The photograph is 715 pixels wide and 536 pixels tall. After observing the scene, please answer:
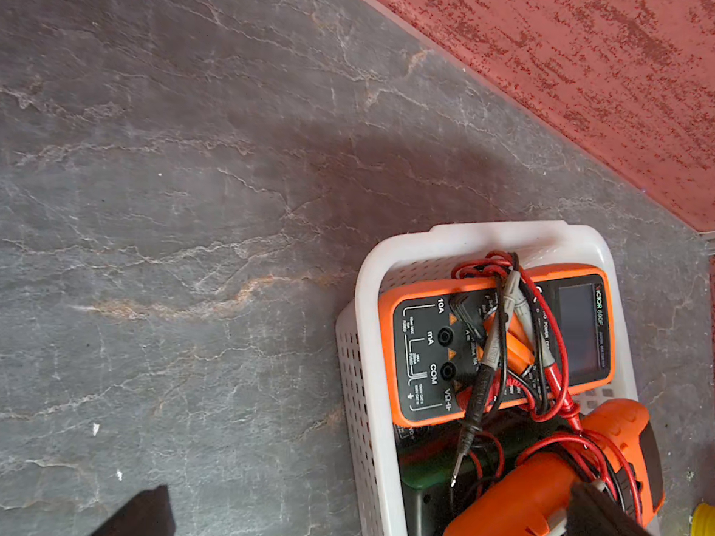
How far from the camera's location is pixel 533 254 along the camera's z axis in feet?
1.004

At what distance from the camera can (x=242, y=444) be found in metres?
0.276

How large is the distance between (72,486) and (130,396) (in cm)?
5.0

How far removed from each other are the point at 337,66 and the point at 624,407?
1.086 feet

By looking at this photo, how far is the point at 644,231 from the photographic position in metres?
0.614

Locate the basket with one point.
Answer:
[361,356]

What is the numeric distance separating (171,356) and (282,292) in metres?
0.084

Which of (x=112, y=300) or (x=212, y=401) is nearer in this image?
(x=112, y=300)

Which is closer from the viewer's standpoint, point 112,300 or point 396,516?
point 396,516

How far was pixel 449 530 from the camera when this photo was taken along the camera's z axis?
226 mm

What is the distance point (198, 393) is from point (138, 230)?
0.104 metres

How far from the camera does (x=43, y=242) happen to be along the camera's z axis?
23.6cm

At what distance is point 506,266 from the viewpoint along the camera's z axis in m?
0.257

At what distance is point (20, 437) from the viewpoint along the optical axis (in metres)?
0.219

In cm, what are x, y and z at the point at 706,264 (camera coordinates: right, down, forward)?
(62.0, -0.5, 71.5)

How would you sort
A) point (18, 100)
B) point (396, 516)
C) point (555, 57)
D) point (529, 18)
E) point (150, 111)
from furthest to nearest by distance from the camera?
1. point (555, 57)
2. point (529, 18)
3. point (150, 111)
4. point (18, 100)
5. point (396, 516)

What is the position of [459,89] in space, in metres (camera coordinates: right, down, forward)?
(0.109, -0.177, 0.437)

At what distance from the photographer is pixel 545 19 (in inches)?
16.06
